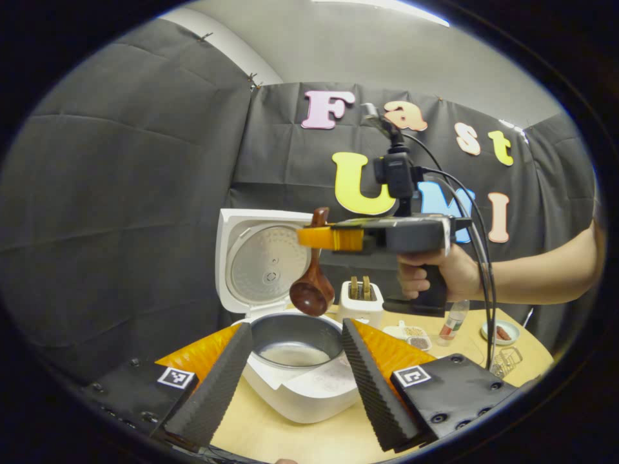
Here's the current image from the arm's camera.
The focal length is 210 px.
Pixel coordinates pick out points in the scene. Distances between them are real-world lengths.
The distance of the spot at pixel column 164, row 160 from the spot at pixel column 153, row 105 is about 29.8 cm.
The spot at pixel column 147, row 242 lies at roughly 60.7 cm from the camera.
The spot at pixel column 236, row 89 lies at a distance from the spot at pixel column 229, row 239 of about 115.7 cm.
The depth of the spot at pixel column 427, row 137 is 89.5 cm.
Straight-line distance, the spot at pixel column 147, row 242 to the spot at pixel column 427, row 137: 146.6 cm.
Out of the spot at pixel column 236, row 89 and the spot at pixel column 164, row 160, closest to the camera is the spot at pixel column 164, row 160.
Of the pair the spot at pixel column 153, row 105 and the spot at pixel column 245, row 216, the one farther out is the spot at pixel column 153, row 105.
